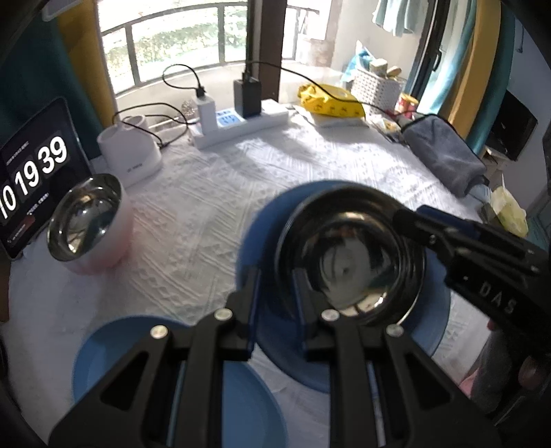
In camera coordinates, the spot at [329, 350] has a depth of 6.5 centimeters.
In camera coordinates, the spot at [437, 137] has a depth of 34.2 centimeters.
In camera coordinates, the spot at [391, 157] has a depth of 34.2 centimeters.
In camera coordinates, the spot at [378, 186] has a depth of 29.4 centimeters.
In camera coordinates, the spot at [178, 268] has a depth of 20.4 centimeters.
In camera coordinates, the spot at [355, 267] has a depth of 14.0 centimeters.
